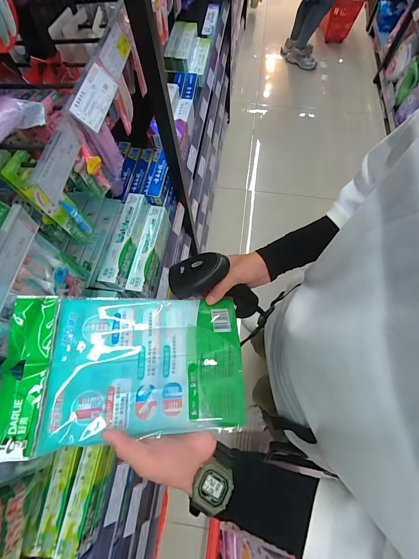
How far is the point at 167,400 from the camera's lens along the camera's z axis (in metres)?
0.38

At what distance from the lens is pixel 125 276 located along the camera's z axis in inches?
25.67

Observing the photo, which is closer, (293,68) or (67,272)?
(67,272)

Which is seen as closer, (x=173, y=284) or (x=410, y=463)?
(x=410, y=463)

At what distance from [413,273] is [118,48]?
0.47m

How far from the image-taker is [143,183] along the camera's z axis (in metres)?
0.74

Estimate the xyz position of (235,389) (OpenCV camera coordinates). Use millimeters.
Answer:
(36, 139, 412)

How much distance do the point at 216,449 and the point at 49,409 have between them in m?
0.20

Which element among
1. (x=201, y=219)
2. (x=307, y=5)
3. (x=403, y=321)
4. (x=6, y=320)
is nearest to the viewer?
(x=403, y=321)

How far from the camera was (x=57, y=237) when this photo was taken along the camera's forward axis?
20.57 inches

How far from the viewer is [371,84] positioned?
6.528 feet

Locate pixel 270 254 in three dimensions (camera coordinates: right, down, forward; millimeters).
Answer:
(101, -46, 458)

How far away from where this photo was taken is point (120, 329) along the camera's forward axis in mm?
386

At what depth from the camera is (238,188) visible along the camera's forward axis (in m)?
1.74

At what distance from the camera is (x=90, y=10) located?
0.46 m

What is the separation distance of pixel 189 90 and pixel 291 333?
93.4 centimetres

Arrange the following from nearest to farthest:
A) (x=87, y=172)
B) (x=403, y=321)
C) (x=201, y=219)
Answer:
(x=403, y=321)
(x=87, y=172)
(x=201, y=219)

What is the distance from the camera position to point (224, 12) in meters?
1.08

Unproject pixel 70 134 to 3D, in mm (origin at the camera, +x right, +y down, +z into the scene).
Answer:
(-166, -176, 318)

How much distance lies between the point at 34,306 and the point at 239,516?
0.34 m

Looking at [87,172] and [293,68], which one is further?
[293,68]

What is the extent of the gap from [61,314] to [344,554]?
406 millimetres

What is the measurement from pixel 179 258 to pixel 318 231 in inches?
24.05
